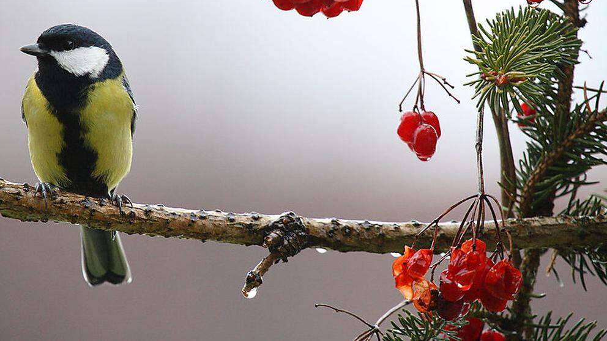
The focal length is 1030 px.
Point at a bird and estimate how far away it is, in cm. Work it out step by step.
Position in the image: (82, 132)
Edge pixels: (64, 24), (104, 282)
Apparent size = √((104 - 64)² + (282 - 24)²) = 261 px
Actual size ≈ 11.8 cm
Depth = focal length · actual size / apparent size = 1030 · 11.8 / 261 = 46.6 cm
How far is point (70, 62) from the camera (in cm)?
46.3
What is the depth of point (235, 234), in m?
0.356
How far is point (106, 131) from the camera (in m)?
0.460
